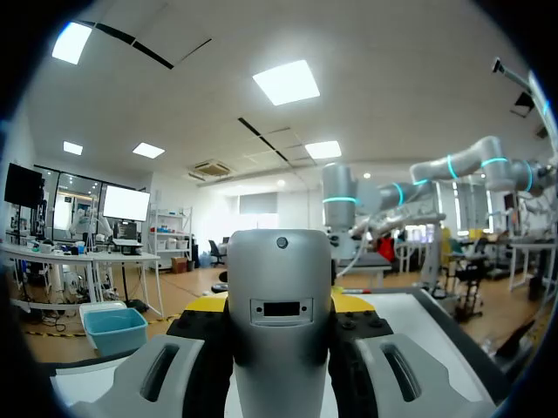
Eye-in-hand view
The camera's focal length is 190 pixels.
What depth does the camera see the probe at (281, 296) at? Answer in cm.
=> 7 centimetres
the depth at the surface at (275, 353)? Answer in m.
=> 0.07 metres
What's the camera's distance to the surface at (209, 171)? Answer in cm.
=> 422 centimetres
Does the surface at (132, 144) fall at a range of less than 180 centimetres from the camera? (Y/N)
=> N
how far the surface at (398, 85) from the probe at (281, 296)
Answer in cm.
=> 246 centimetres
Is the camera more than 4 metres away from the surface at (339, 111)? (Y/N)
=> N
